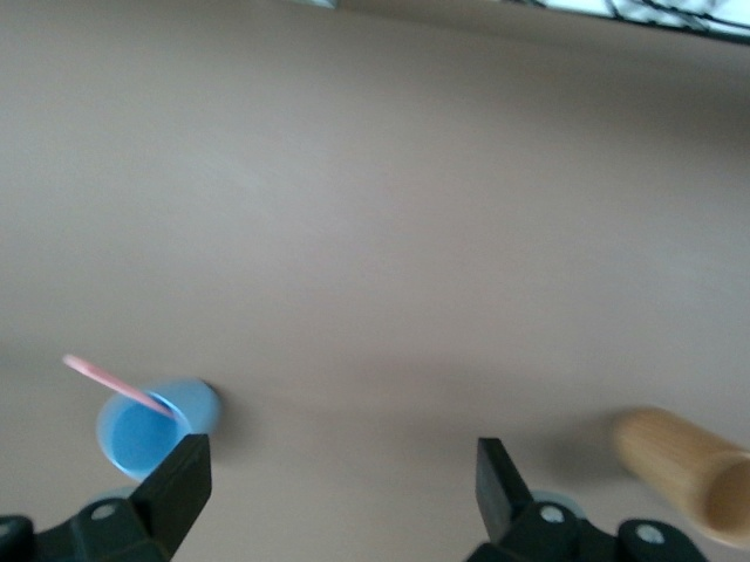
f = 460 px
From the tips of the fingers, how far is it to the blue cup near 136,438 (cm)? Return JSON.

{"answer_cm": 36.7}

how do i move the hand so it points straight at the tan cup near 699,471, left/right and up/down
(Unit: cm) Return JSON. Positive means left and down.

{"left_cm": -28.1, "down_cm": 12.2}

fingertips to the tan cup near 699,471, forward component along the approach axis only (cm)? Return JSON.

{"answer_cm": 19.7}

